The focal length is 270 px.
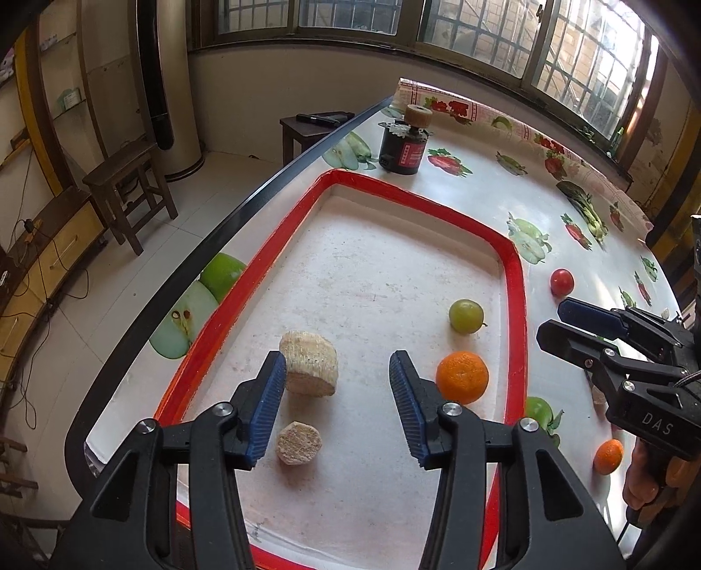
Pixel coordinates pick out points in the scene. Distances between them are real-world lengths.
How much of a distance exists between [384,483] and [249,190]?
1.624 metres

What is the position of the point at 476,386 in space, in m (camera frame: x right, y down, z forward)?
(0.086, 0.061, 0.143)

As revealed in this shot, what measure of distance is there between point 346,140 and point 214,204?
1333mm

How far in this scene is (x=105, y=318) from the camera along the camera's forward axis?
90.7cm

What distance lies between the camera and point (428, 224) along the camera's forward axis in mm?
258

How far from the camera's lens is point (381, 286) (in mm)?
212

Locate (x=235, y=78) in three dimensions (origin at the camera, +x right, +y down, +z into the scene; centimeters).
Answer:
(-63.4, -130.6, 122.2)

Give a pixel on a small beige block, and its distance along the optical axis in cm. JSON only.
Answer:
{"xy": [299, 443], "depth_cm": 12.4}

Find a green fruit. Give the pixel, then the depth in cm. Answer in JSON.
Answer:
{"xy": [465, 315], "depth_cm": 18.1}

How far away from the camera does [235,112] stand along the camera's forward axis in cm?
143.2

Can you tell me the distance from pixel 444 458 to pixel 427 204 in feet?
0.755

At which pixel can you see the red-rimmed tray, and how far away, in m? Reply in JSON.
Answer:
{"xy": [517, 280], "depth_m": 0.208}

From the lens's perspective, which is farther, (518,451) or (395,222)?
(395,222)

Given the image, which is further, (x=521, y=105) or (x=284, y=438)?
(x=521, y=105)

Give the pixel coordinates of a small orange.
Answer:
(608, 456)

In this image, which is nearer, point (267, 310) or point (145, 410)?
point (145, 410)

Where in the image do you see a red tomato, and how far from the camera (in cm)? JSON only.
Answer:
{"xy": [562, 282], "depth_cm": 22.2}

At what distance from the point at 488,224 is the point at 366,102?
125.6 cm

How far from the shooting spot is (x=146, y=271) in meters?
1.084

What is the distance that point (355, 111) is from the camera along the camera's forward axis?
4.058 feet

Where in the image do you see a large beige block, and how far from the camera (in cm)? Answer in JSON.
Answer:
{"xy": [310, 363], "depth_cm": 13.9}

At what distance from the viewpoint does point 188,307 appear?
0.545 feet

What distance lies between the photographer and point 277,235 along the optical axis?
19.6 cm
